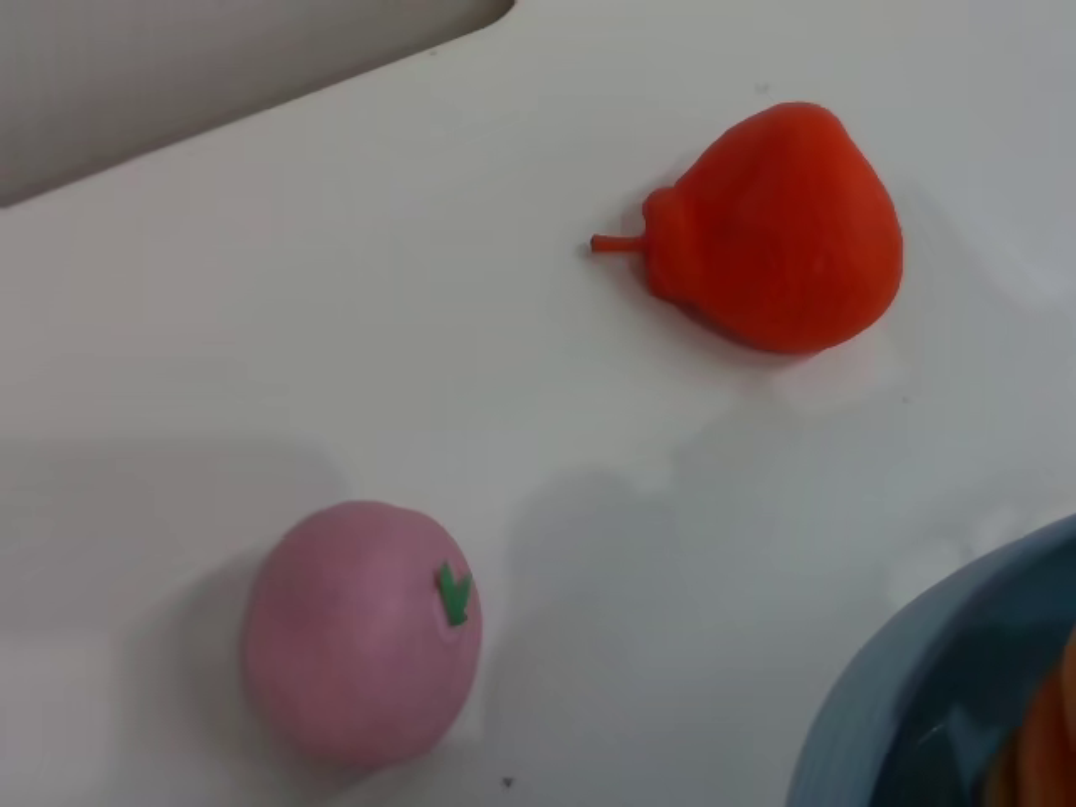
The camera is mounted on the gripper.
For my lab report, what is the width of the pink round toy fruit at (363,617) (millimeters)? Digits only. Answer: 58
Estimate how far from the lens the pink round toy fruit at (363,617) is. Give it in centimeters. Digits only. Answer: 23.0
